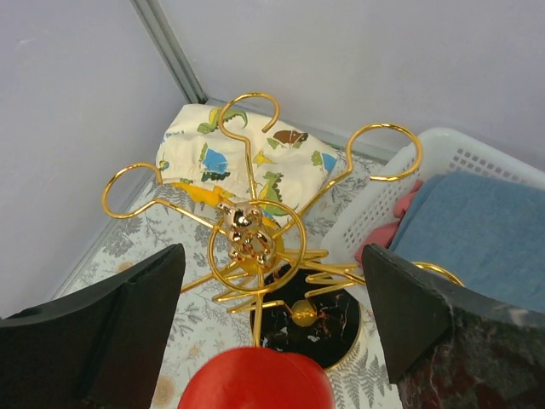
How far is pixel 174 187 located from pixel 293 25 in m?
0.344

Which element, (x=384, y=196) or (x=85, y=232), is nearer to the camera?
(x=384, y=196)

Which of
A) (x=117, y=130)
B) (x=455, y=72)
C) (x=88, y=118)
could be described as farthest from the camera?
(x=117, y=130)

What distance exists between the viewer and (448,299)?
0.273 ft

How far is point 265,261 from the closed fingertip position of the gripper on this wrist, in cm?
6.8

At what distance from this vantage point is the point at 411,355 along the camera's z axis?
9.8 cm

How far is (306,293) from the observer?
458mm

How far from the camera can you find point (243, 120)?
0.600m

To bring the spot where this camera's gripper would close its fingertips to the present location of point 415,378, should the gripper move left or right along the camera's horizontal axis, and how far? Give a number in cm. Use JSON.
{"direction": "right", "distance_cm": 4.1}

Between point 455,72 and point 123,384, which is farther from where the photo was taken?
point 455,72

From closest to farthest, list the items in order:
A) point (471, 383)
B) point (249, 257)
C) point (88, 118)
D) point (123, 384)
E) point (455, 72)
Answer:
1. point (471, 383)
2. point (123, 384)
3. point (249, 257)
4. point (455, 72)
5. point (88, 118)

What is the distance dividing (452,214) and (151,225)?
1.572 ft

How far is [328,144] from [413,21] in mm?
253

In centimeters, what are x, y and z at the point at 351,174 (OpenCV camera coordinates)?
(12.9, -5.8, 56.8)

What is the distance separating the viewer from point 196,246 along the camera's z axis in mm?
558

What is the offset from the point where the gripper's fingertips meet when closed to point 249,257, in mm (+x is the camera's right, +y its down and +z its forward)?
(-16, 13, 65)

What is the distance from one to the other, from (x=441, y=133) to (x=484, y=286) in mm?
204

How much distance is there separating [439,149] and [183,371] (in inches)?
18.78

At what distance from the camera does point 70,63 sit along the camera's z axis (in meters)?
0.489

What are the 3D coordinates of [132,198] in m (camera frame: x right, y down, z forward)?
(-0.277, -0.020, 0.642)

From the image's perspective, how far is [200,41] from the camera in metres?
0.580

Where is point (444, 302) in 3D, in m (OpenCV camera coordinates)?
(0.042, 0.023, 0.082)

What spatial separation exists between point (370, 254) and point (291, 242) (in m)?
0.392

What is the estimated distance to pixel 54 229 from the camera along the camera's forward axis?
0.565 meters

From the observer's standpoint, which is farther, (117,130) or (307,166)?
(117,130)

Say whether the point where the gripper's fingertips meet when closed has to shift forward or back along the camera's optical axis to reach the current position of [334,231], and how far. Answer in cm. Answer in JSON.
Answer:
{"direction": "forward", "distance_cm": 26.5}

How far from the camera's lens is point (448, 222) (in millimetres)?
414
